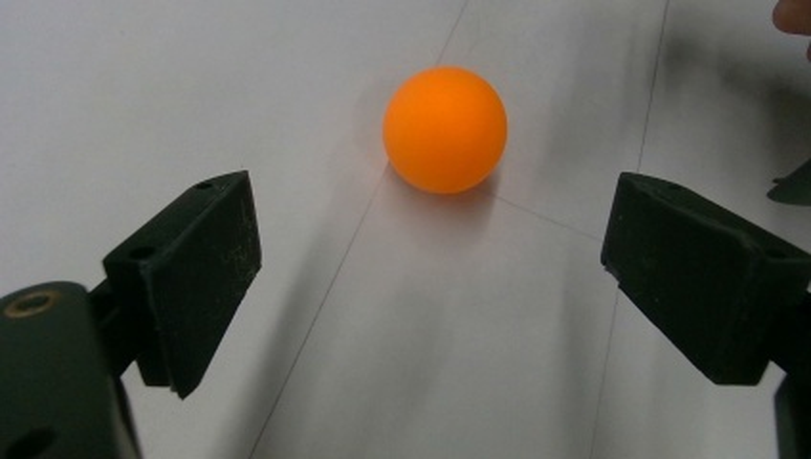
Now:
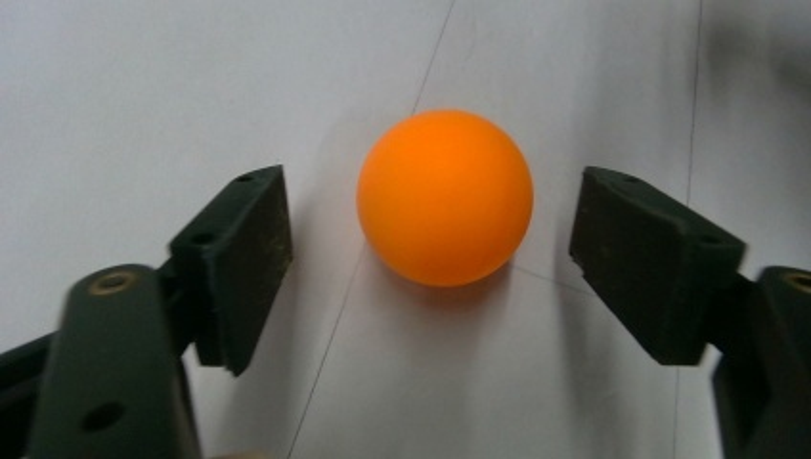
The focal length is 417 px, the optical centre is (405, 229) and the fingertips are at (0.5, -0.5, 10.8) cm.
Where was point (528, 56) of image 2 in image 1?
[520, 50]
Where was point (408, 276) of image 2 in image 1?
[416, 185]
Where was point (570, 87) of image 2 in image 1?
[551, 74]
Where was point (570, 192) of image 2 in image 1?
[546, 150]
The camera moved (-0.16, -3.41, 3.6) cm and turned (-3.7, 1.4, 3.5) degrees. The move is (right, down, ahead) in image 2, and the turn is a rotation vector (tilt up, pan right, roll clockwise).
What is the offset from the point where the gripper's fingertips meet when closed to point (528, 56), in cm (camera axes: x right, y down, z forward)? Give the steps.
Match in image 1: (520, 50)
Lens distortion: small
Without the rotation = (520, 50) rotated by (3.7, -1.4, -3.5) degrees = (500, 12)
Shift in y = 12 − 56 = -44 px
Pixels from centre = 12 − 229 = -217 px
Depth = (focal length × move down − pixels from centre × move ahead) / shift = (417 × (-3.41) − (-217) × 3.6) / (-44) = (-1421.97 − (-781.2)) / (-44) = -640.77 / (-44) = 14.6 cm
Right of the camera = (x − centre x) × depth / focal length = (528 − 405) × 14.6 / 417 = 4.3 cm
Down from the camera = (y − centre y) × depth / focal length = (56 − 229) × 14.6 / 417 = -6.1 cm
From the fingertips = (right, down, depth) − fingertips = (4.3, -6.1, 14.6) − (0.5, -0.5, 10.8) = (3.8, -5.6, 3.8) cm
If I closed now, would that point be between the fingertips? no
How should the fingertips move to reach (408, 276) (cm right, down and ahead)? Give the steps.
Match in image 1: (416, 185)
Lens distortion: small
Without the rotation = (416, 185) rotated by (3.7, -1.4, -3.5) degrees = (402, 157)
Shift in y = 157 − 276 = -119 px
Pixels from centre = 157 − 229 = -72 px
Depth = (focal length × move down − pixels from centre × move ahead) / shift = (417 × (-3.41) − (-72) × 3.6) / (-119) = (-1421.97 − (-259.2)) / (-119) = -1162.77 / (-119) = 9.8 cm
Right of the camera = (x − centre x) × depth / focal length = (408 − 405) × 9.8 / 417 = 0.1 cm
Down from the camera = (y − centre y) × depth / focal length = (276 − 229) × 9.8 / 417 = 1.1 cm
From the fingertips = (right, down, depth) − fingertips = (0.1, 1.1, 9.8) − (0.5, -0.5, 10.8) = (-0.4, 1.6, -1.0) cm
If I closed now, would that point be between the fingertips? maybe
